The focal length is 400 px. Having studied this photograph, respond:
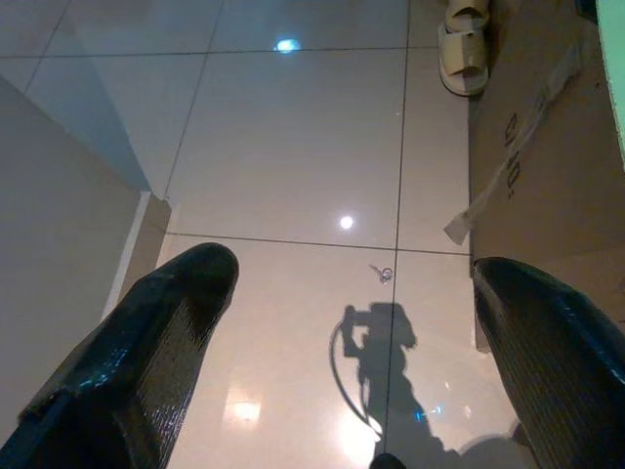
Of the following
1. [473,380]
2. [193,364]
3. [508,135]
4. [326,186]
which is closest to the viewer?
[193,364]

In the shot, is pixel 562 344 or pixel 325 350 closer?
pixel 562 344

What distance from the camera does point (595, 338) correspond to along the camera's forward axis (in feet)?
0.208

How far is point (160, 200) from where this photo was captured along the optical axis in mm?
852

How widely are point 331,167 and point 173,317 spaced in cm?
82.1

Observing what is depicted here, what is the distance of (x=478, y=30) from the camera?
0.881 m

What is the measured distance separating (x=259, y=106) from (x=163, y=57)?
322mm

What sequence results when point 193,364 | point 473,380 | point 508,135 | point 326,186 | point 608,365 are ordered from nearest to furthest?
point 608,365, point 193,364, point 508,135, point 473,380, point 326,186

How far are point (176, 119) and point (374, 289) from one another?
2.055 ft

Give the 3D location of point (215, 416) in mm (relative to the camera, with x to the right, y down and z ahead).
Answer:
(-187, 334, 731)

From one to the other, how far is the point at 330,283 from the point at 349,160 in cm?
27.6

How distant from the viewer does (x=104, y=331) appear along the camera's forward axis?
0.215ft

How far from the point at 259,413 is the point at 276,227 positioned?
0.365m

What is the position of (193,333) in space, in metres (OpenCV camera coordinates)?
(-0.025, 0.020, 0.080)

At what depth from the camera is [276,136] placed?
2.989ft

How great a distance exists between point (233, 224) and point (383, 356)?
410mm

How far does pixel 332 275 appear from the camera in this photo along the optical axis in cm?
79.8

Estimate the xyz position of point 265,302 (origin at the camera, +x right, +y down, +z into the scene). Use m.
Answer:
(-0.102, 0.133, 0.794)

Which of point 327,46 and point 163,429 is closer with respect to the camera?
point 163,429

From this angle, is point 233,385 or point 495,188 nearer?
point 495,188

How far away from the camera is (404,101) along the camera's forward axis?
0.900m

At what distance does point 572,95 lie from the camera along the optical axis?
0.349 meters

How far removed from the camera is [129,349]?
2.40 inches
